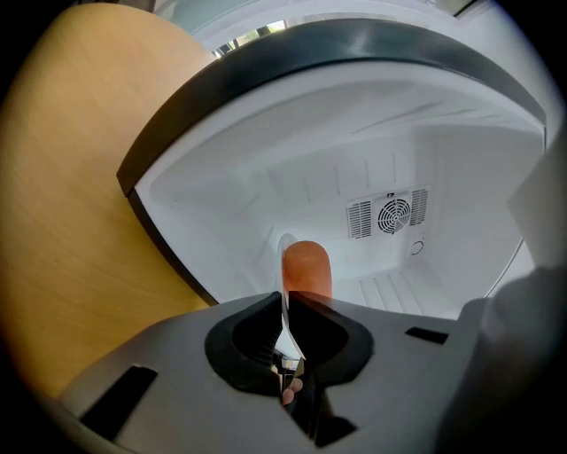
Where in the image do you see the fan grille, and how far from the camera (in cm)? It may not be in the frame, in which case answer can't see it. Answer: (395, 212), 23.1 centimetres
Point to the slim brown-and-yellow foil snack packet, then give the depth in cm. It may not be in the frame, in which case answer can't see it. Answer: can't see it
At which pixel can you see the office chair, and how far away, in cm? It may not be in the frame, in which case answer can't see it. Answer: can't see it
